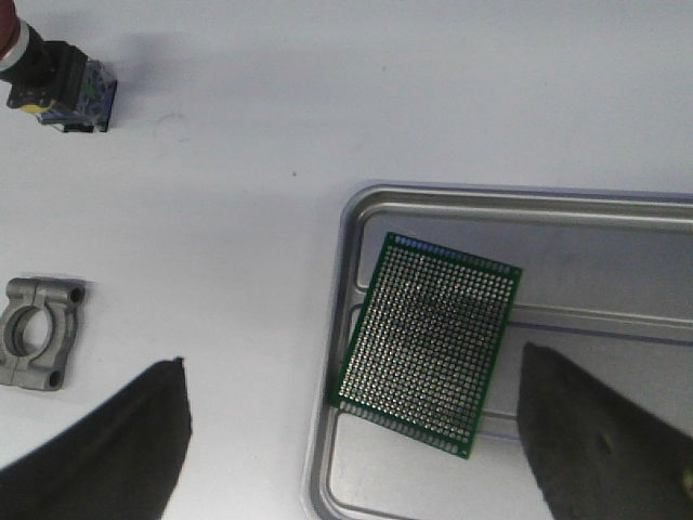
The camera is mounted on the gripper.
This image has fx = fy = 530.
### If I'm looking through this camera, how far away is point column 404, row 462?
about 8.4 in

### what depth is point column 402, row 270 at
about 9.0 in

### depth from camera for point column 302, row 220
about 9.8 in

